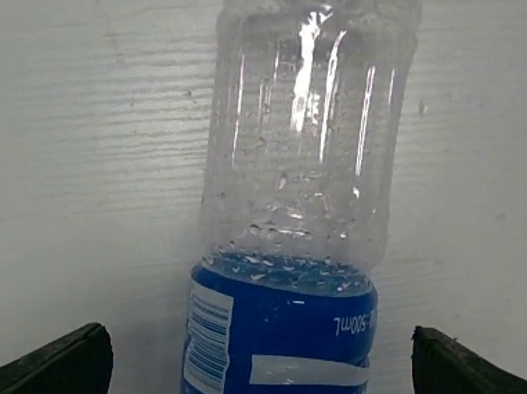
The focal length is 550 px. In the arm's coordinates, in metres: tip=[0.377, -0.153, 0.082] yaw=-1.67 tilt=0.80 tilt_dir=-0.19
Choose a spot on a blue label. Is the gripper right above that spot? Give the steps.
Blue label: at (275, 372)
Going straight down, the gripper lands at: (258, 334)
Offset right in the picture ≈ 0.005 m
Offset up in the picture ≈ -0.011 m
Picture right, in the arm's axes = (cos(yaw), sin(yaw)) = (cos(-1.67), sin(-1.67)) = (-0.099, -0.995)
Picture up, in the arm's axes = (-sin(yaw), cos(yaw)) = (0.995, -0.099)
Move = offset right * picture right + offset up * picture up = 0.005 * (-0.099, -0.995) + (-0.011) * (0.995, -0.099) = (-0.011, -0.004) m
New position = tip + move = (0.377, -0.153) + (-0.011, -0.004) = (0.366, -0.157) m
Distance to move = sqrt((-0.011)^2 + (-0.004)^2) = 0.012 m
Lined up (within 0.02 m)? 0.012 < 0.02, so yes
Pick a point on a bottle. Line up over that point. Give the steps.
Bottle: at (321, 15)
Going straight down, the gripper lands at: (258, 334)
Offset right in the picture ≈ 0.026 m
Offset up in the picture ≈ 0.110 m
Picture right, in the arm's axes = (cos(yaw), sin(yaw)) = (cos(-1.67), sin(-1.67)) = (-0.099, -0.995)
Picture up, in the arm's axes = (-sin(yaw), cos(yaw)) = (0.995, -0.099)
Move = offset right * picture right + offset up * picture up = 0.026 * (-0.099, -0.995) + 0.110 * (0.995, -0.099) = (0.107, -0.037) m
New position = tip + move = (0.377, -0.153) + (0.107, -0.037) = (0.484, -0.190) m
Distance to move = sqrt(0.107^2 + (-0.037)^2) = 0.113 m
Lined up before moving (within 0.02 m)? 0.113 >= 0.02, so no
